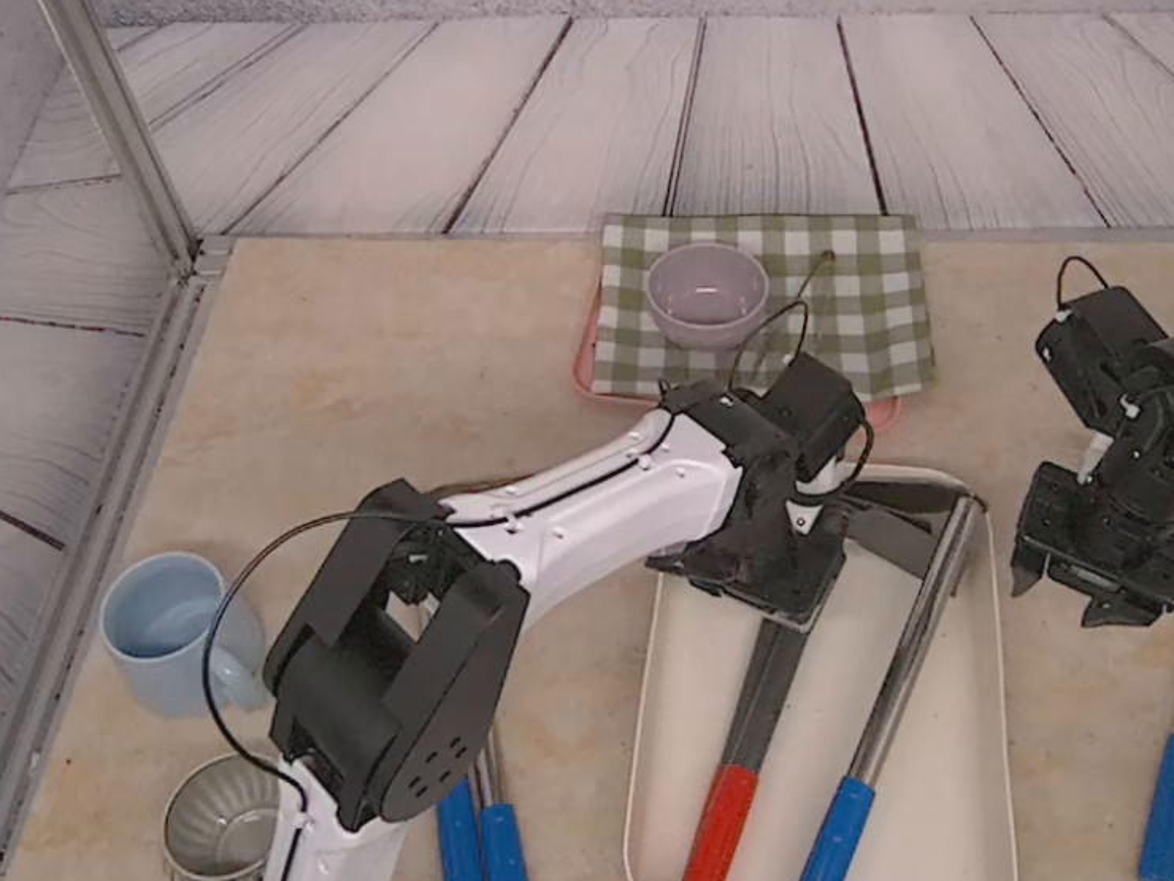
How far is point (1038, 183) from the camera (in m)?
1.235
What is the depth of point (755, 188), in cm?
123.3
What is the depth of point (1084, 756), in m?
0.891
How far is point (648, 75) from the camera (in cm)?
113.2
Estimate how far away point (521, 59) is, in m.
1.109
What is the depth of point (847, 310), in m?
1.166
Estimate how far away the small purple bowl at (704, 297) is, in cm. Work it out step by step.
True span ~ 11.0 cm
Edges: (646, 297), (762, 297)
Apparent span = 762 - 646 = 116 px
Focal length ~ 1200 px
Distance = focal length * true span / apparent span = 1200 * 11.0 / 116 = 113.8 cm
